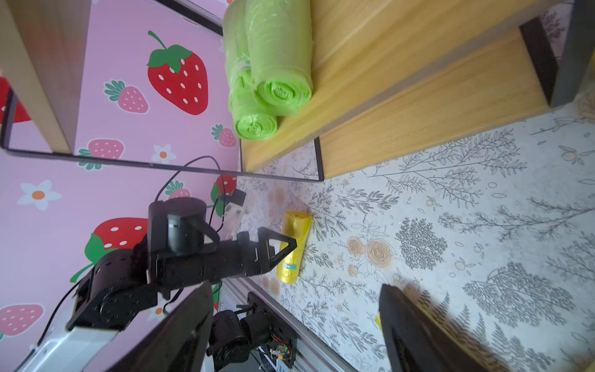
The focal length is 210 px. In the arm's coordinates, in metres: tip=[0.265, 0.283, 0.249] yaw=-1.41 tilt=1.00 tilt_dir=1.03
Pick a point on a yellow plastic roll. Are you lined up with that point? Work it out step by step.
Yellow plastic roll: at (298, 220)
Where the gripper would land, going straight down: (450, 244)
Offset right in the image ≈ -0.230 m
Offset up in the image ≈ 0.017 m
Image right, in the arm's axes = (cos(yaw), sin(yaw)) = (cos(-1.41), sin(-1.41)) = (0.160, -0.987)
Image up, in the arm's axes = (-sin(yaw), cos(yaw)) = (0.987, 0.160)
Move = offset right * image right + offset up * image up = -0.230 * (0.160, -0.987) + 0.017 * (0.987, 0.160) = (-0.020, 0.230) m
New position = tip + move = (0.265, 0.283) + (-0.020, 0.230) = (0.245, 0.513) m
Distance to move = sqrt((-0.020)^2 + 0.230^2) = 0.231 m
Lined up (within 0.02 m)? 0.231 >= 0.02, so no
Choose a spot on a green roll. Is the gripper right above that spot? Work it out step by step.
Green roll: at (277, 19)
Where the gripper would land, going straight down: (450, 244)
Offset right in the image ≈ -0.053 m
Offset up in the image ≈ 0.183 m
Image right, in the arm's axes = (cos(yaw), sin(yaw)) = (cos(-1.41), sin(-1.41)) = (0.160, -0.987)
Image up, in the arm's axes = (-sin(yaw), cos(yaw)) = (0.987, 0.160)
Move = offset right * image right + offset up * image up = -0.053 * (0.160, -0.987) + 0.183 * (0.987, 0.160) = (0.172, 0.082) m
New position = tip + move = (0.265, 0.283) + (0.172, 0.082) = (0.437, 0.365) m
Distance to move = sqrt(0.172^2 + 0.082^2) = 0.191 m
Lined up (within 0.02 m)? 0.191 >= 0.02, so no
